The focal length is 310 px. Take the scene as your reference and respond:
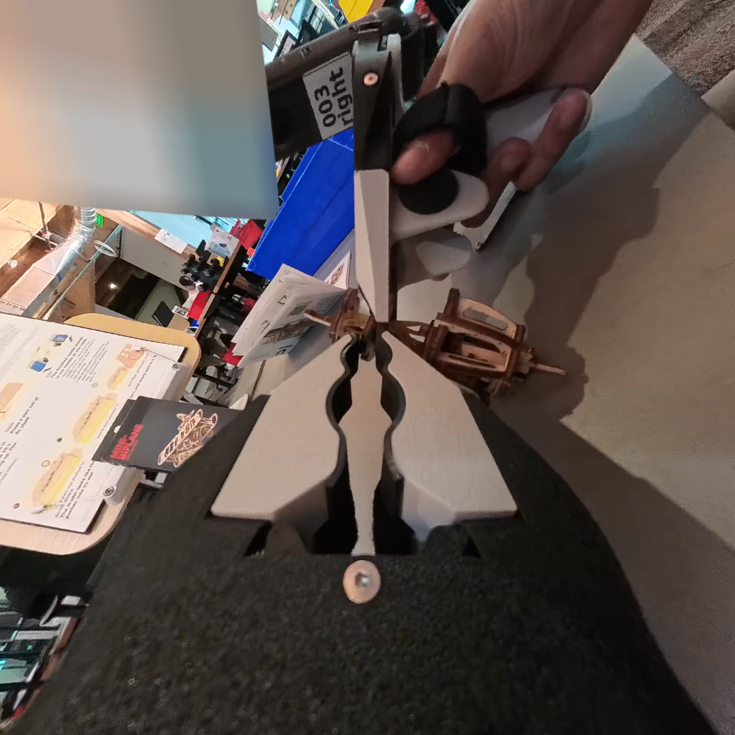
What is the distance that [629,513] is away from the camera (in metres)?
0.098

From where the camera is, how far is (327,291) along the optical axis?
36.6cm

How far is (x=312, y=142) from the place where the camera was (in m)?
0.212

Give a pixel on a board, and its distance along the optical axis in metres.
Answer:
(79,417), 0.454 metres

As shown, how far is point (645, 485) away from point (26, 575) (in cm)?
186.5

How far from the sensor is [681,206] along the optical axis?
0.402 ft

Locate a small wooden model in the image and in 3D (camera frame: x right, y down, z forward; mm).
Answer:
[469, 346], at (45, -9, 135)

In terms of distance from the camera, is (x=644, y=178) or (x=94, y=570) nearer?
(x=644, y=178)

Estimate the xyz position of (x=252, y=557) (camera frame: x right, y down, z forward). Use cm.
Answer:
(-2.0, 3.3, 5.3)

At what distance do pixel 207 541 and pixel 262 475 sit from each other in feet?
0.053

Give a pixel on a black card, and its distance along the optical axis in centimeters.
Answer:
(167, 437), 41.3 centimeters

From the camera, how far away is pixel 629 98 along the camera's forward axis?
16.4cm

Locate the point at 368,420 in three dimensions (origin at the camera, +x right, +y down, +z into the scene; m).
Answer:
(0.000, 0.041, 0.236)

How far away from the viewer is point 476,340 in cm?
13.8

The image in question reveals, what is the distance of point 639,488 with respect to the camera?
9.9cm

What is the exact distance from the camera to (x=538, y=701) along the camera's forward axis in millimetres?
39

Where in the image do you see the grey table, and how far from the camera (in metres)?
(656, 397), 0.104 metres

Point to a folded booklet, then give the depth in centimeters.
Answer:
(286, 314), 35.1 centimeters

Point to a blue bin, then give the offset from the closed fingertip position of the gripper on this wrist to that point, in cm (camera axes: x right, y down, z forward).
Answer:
(310, 206), offset (-8.4, -22.2, 30.2)

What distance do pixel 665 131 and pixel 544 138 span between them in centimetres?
5.1

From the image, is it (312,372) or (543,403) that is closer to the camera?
(312,372)

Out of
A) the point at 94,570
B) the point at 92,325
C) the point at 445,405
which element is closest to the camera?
the point at 445,405

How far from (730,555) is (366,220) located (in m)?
0.155
